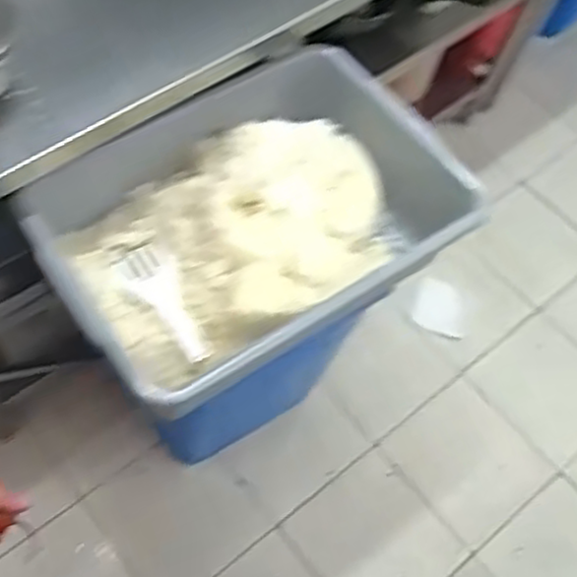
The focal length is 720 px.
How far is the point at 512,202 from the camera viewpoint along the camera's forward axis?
2138 millimetres

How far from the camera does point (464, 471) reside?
5.673 ft

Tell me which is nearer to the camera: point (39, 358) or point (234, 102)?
point (234, 102)

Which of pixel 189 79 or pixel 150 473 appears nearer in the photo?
pixel 189 79

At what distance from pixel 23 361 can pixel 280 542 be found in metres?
0.668

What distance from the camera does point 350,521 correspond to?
1.562 metres

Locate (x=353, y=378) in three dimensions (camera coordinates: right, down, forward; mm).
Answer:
(148, 212, 1723)

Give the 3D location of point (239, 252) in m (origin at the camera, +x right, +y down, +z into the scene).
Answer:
(-0.075, -0.054, 1.082)

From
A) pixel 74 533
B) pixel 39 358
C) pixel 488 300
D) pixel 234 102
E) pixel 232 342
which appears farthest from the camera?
pixel 488 300

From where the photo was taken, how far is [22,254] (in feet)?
4.022

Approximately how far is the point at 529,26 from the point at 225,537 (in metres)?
1.510

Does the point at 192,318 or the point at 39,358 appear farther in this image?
the point at 39,358

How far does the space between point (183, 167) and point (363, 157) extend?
0.308m

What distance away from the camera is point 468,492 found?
5.548ft

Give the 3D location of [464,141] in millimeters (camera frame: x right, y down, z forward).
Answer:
(522, -445, 2292)

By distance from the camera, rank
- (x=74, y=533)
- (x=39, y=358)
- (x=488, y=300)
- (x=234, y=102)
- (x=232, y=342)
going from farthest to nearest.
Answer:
(x=488, y=300) > (x=74, y=533) > (x=39, y=358) > (x=234, y=102) > (x=232, y=342)

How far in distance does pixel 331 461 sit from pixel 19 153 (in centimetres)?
101.1

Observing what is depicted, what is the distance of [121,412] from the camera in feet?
5.136

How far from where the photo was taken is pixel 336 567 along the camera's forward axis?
1514 mm

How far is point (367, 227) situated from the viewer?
1189 mm

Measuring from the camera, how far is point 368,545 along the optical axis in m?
1.535

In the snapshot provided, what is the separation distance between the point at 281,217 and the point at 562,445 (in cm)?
103.8

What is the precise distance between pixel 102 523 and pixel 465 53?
4.843 ft
